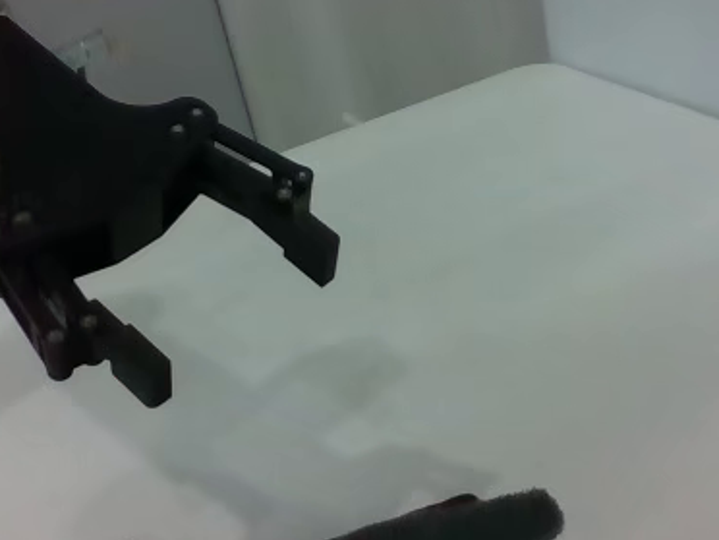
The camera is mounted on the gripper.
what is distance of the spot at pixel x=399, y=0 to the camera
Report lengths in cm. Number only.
134.0

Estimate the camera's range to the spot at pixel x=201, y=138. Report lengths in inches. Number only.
14.3

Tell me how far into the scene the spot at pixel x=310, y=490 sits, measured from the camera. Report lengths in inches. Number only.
18.1

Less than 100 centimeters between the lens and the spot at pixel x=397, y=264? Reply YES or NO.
YES

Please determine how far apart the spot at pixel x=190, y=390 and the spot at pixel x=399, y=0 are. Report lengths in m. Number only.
0.889

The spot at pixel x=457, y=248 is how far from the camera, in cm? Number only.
60.8

